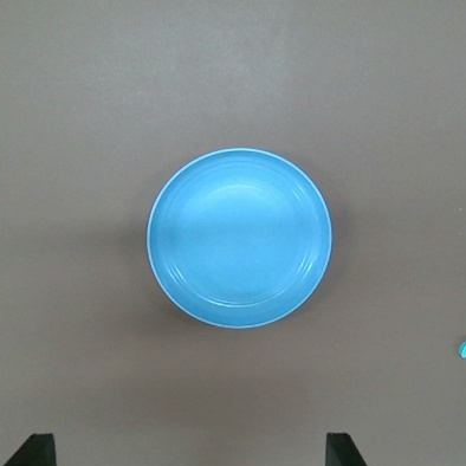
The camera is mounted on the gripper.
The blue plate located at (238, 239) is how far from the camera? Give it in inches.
Close to 20.2 in.
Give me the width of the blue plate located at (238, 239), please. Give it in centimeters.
I'd say 19.8 cm.
